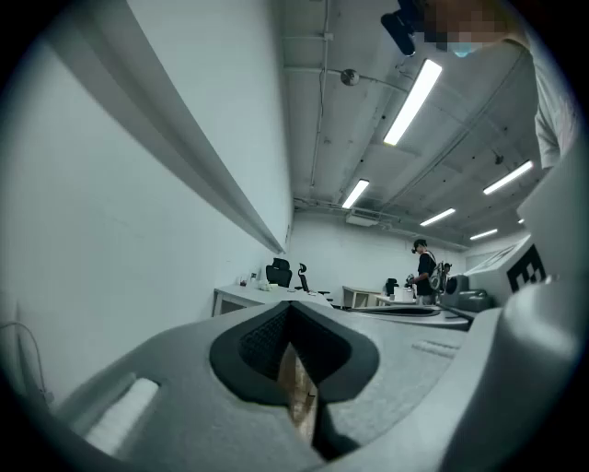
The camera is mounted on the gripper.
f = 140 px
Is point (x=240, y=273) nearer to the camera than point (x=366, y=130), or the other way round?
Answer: Point (x=240, y=273)
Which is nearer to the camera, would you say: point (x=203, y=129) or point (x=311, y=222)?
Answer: Point (x=203, y=129)
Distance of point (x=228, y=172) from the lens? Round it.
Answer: About 2 ft
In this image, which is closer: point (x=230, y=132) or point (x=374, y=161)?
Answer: Point (x=230, y=132)
